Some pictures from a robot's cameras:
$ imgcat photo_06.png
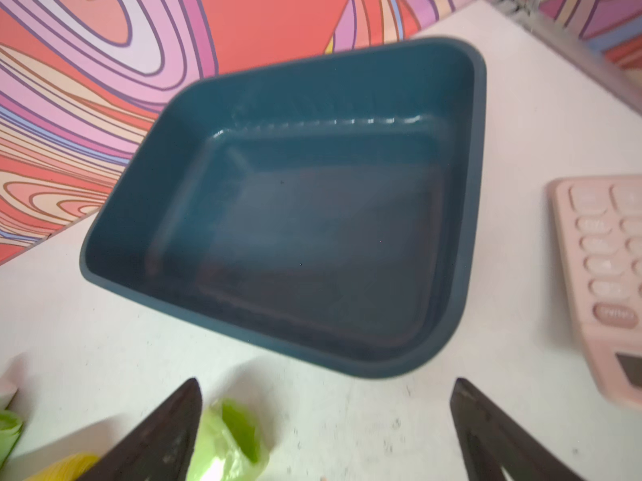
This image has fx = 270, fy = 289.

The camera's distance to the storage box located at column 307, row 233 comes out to 27.2 cm.
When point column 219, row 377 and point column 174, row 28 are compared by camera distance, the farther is point column 174, row 28.
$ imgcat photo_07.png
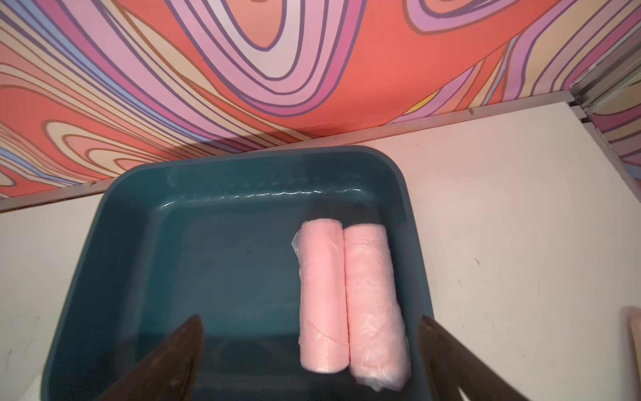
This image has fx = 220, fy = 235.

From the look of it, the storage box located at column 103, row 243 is 27.1 cm from the camera.
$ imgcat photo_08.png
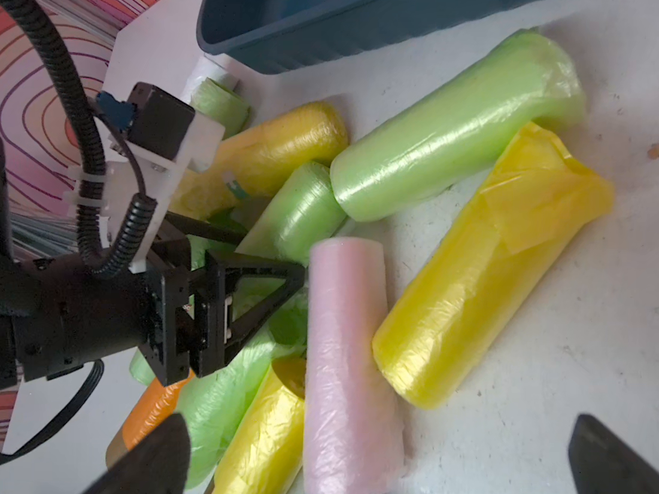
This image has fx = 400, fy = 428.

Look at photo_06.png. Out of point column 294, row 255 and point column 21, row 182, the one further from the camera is point column 21, row 182.
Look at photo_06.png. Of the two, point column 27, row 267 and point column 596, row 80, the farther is point column 27, row 267.
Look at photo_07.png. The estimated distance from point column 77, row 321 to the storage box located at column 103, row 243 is 7.9 cm.
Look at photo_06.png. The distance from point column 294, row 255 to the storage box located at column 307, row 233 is 2.5 cm.
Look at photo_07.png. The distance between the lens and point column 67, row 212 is 36.2 cm.
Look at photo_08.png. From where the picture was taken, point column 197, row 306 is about 25.5 cm away.
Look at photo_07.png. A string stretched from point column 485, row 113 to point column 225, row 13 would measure 37.5 cm.
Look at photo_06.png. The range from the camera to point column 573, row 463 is 14.7 cm.
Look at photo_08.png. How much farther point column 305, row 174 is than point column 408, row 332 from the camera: 7.6 cm.
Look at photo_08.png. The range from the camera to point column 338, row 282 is 25.3 cm.
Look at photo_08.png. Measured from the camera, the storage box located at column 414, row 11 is 25.7 cm away.
